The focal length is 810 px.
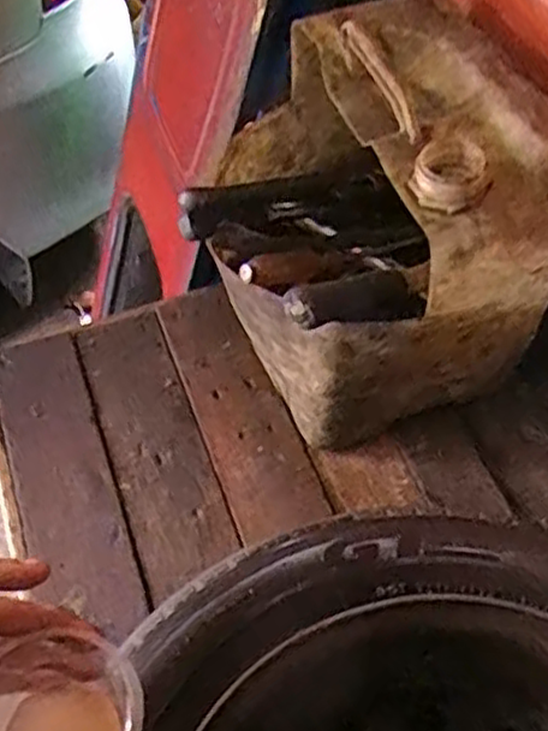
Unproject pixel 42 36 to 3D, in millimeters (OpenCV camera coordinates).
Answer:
(-375, -531, 1309)

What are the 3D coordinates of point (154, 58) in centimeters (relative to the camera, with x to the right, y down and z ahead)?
(-16.2, -41.5, 110.1)

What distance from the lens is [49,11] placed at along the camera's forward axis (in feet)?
4.221

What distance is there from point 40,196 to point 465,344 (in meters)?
1.037

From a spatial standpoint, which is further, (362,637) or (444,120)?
(444,120)

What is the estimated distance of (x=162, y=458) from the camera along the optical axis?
2.678 feet

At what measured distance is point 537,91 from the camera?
67.5 cm

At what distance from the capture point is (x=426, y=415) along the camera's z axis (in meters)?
0.827

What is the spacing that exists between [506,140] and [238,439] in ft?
1.234

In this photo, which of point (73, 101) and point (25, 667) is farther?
point (73, 101)

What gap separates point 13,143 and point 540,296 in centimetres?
102.6

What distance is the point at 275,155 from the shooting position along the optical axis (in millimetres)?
834

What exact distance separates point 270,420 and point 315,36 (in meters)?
0.367

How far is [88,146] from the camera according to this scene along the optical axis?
1.497m

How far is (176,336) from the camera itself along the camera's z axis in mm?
911

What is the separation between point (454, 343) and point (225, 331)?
29.0 centimetres

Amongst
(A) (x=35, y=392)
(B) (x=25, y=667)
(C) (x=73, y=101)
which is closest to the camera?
(B) (x=25, y=667)

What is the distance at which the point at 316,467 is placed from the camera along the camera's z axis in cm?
81.1

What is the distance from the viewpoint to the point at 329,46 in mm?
723

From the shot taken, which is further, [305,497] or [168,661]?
[305,497]

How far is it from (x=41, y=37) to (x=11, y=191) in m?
0.291

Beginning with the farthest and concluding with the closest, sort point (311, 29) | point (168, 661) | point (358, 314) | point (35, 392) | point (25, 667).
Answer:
point (35, 392)
point (311, 29)
point (358, 314)
point (168, 661)
point (25, 667)

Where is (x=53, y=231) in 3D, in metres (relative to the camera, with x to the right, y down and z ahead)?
(-0.436, -0.264, 1.588)
